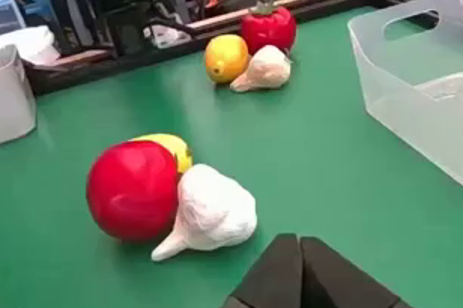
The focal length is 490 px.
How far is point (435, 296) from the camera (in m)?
0.26
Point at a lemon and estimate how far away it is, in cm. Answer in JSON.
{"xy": [226, 54], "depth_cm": 55.4}
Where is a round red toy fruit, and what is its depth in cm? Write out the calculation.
Position in the image: (131, 178)
Opposite edges: (132, 141), (132, 239)
Apparent size = 239 - 141 = 98 px
Real size ≈ 6.5 cm
Depth = focal length * real size / apparent size = 490 * 6.5 / 98 = 32.5 cm
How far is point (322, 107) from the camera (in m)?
0.47
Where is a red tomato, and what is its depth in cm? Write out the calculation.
Position in the image: (269, 27)
Opposite edges: (240, 27), (296, 23)
Apparent size = sqrt((296 - 240)^2 + (27 - 23)^2) = 56 px
Real size ≈ 6.7 cm
Depth = focal length * real size / apparent size = 490 * 6.7 / 56 = 58.6 cm
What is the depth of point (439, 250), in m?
0.28
